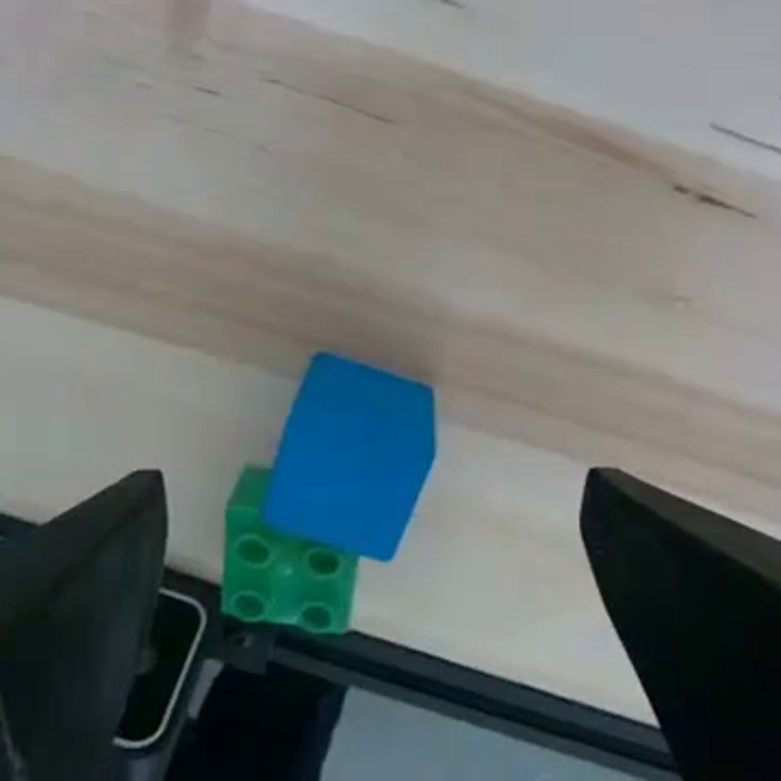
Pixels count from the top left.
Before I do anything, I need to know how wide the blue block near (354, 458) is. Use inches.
About 1.2 inches, judging by the image.
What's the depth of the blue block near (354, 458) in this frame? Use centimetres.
Approximately 14.3 centimetres.
